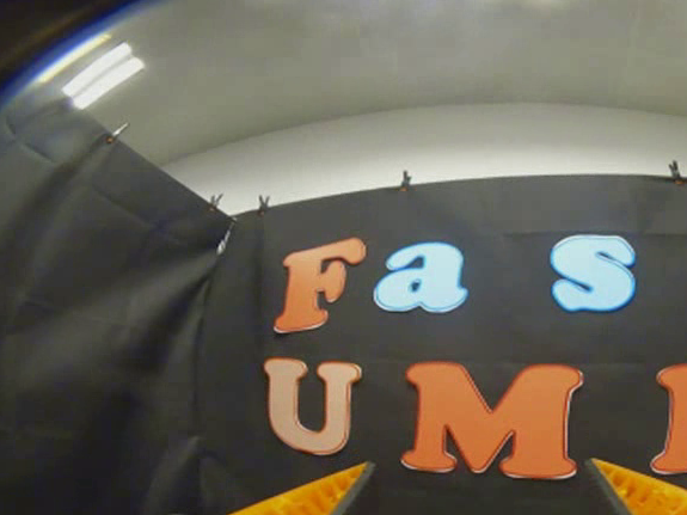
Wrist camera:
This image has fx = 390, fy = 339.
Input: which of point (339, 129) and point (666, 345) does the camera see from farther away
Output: point (339, 129)
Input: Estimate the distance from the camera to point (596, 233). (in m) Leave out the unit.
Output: 0.726
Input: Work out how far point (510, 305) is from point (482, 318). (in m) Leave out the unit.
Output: 0.067
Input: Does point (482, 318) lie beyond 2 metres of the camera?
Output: no
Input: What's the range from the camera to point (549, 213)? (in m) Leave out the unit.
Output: 0.807
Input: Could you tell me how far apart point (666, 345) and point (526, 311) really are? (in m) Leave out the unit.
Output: 0.297
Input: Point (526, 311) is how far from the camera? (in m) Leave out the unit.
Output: 0.706
